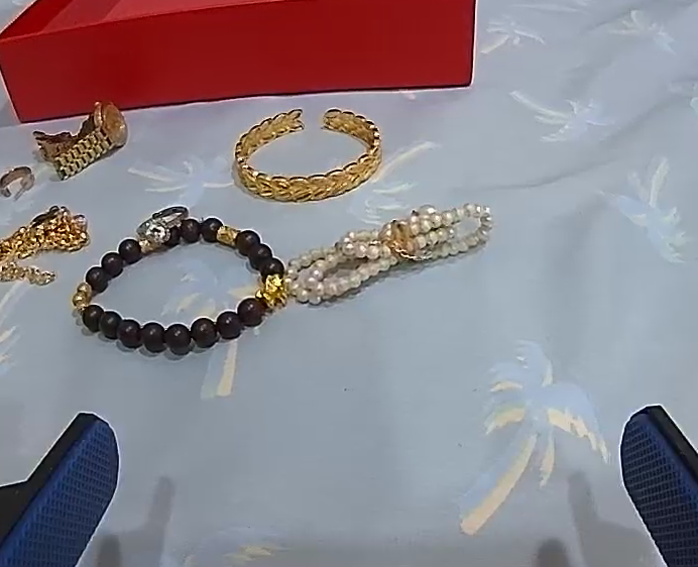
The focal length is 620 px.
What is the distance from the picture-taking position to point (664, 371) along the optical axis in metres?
0.17

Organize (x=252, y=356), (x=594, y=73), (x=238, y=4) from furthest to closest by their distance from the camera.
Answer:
(x=594, y=73) → (x=238, y=4) → (x=252, y=356)

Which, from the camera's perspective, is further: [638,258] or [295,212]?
[295,212]

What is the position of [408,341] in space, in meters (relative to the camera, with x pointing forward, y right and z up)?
(0.183, 0.017, -0.017)

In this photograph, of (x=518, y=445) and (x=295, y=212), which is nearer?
(x=518, y=445)

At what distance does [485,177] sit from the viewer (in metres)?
0.24

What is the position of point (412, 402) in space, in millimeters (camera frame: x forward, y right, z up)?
(168, 17, -32)

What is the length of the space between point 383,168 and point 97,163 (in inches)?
5.11

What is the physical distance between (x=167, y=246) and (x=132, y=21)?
0.401 feet

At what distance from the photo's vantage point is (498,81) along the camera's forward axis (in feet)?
0.96

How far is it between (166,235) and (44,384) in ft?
0.23

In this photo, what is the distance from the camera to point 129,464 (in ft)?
0.52

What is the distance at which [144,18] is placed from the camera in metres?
0.26

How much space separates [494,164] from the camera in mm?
242

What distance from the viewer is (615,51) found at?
12.23 inches

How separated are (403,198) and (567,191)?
6.3 cm

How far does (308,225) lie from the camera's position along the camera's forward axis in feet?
0.73

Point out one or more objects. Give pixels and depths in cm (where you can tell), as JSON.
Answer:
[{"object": "cuff", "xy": [308, 159], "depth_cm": 25.3}, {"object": "box", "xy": [247, 43], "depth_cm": 27.1}, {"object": "bead bracelet", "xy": [182, 291]}]
